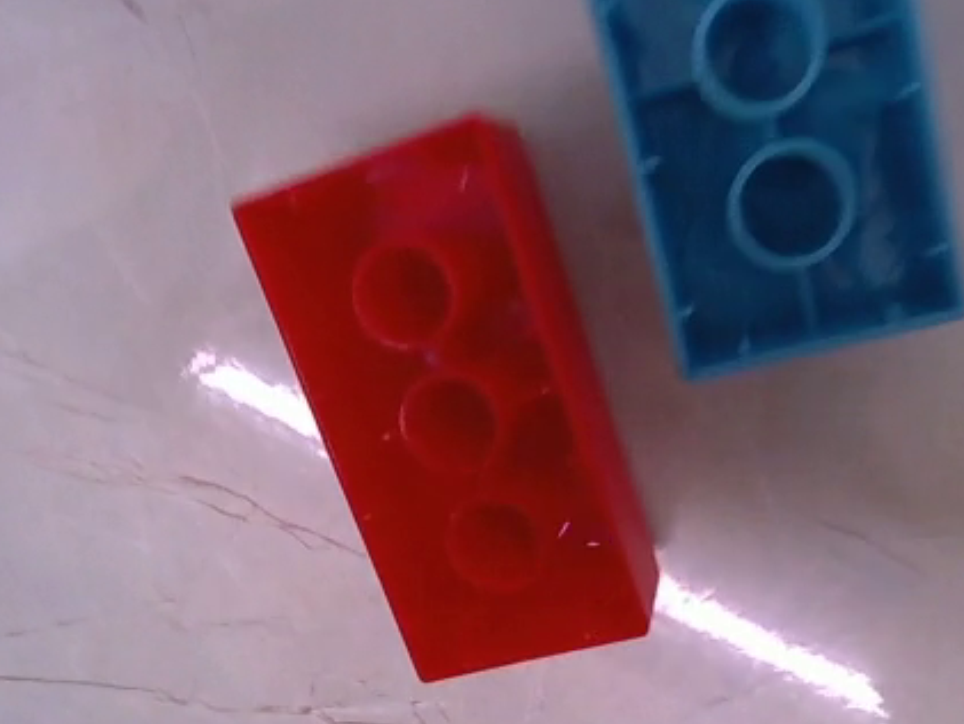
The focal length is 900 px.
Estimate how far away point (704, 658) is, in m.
0.136
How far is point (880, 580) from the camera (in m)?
0.129
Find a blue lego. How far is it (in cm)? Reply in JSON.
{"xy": [759, 37], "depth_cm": 9.2}
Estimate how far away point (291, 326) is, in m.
0.107
